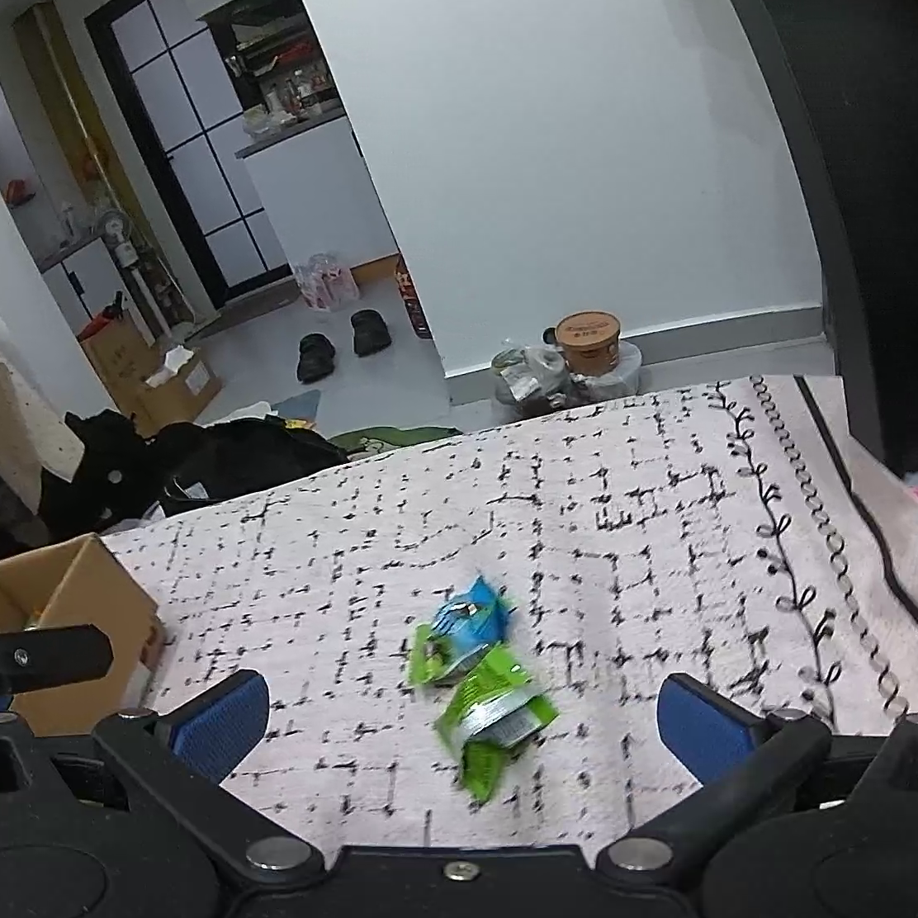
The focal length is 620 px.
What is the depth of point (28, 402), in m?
0.951
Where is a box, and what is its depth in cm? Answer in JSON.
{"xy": [74, 581], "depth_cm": 33.6}
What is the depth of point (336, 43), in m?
0.925
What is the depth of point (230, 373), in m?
2.220
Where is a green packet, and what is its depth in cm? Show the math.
Pixel: (496, 707)
Edges: (455, 693), (518, 745)
Span in the image = √((518 - 455)² + (745 - 693)²) = 82 px
Real span ≈ 3.5 cm
Depth = focal length · real span / span in the image = 620 · 3.5 / 82 = 26.5 cm
